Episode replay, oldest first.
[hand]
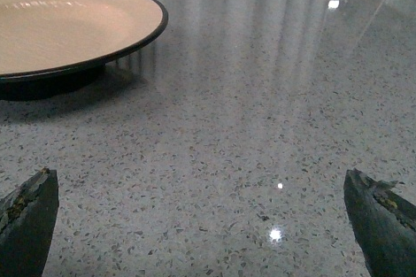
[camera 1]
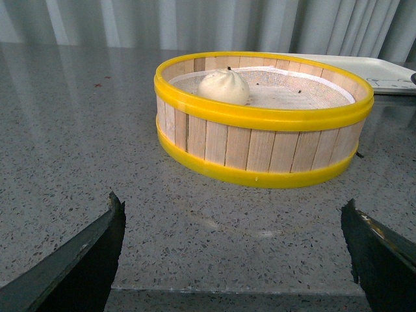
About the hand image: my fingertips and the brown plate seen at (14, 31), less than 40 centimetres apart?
yes
